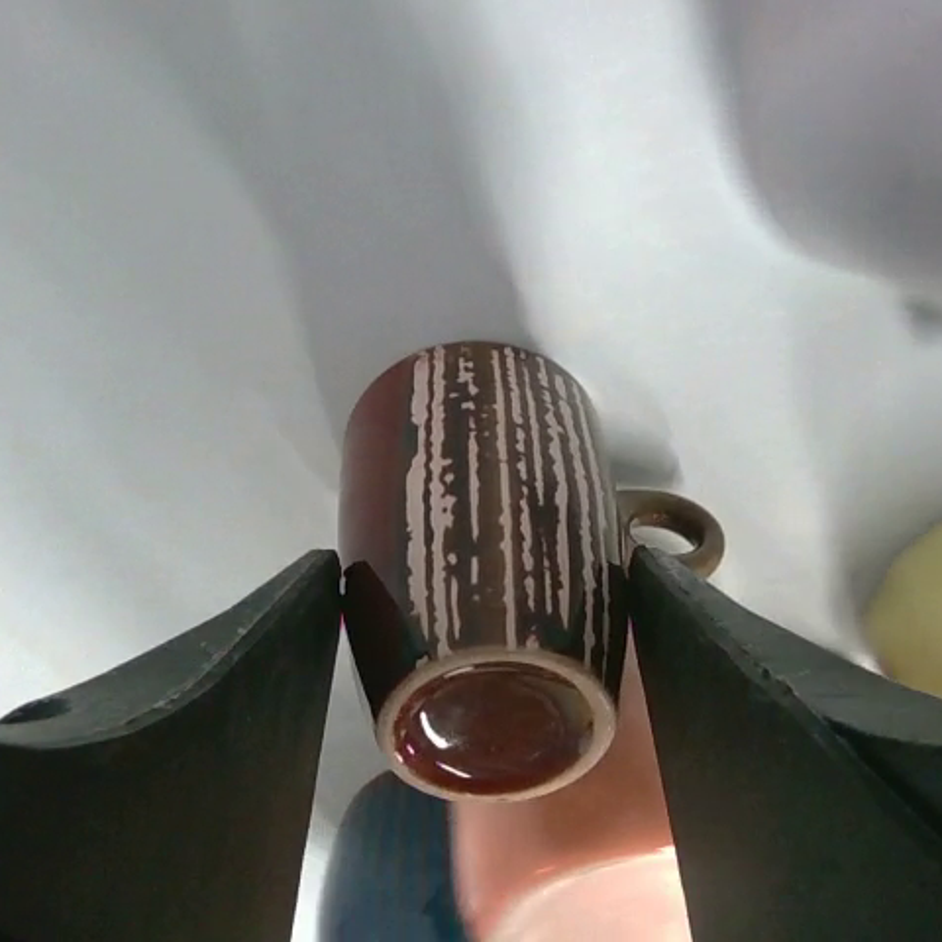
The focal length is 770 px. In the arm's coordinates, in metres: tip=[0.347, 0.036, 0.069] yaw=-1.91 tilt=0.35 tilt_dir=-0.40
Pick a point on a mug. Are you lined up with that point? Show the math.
Mug: pixel (483, 524)
Going straight down, the gripper lands at: (483, 563)
Gap right in the picture ≈ 0.001 m
Gap up in the picture ≈ 0.016 m
Picture right, in the arm's axes = (cos(yaw), sin(yaw)) = (cos(-1.91), sin(-1.91)) = (-0.333, -0.943)
Picture up, in the arm's axes = (-sin(yaw), cos(yaw)) = (0.943, -0.333)
Move = gap right × picture right + gap up × picture up = 0.001 × (-0.333, -0.943) + 0.016 × (0.943, -0.333) = (0.015, -0.006) m
Target = tip + move = (0.347, 0.036) + (0.015, -0.006) = (0.362, 0.030) m
Distance to move = √(0.015² + (-0.006)²) = 0.016 m
Lined up (within 0.02 m)? 0.016 < 0.02, so yes
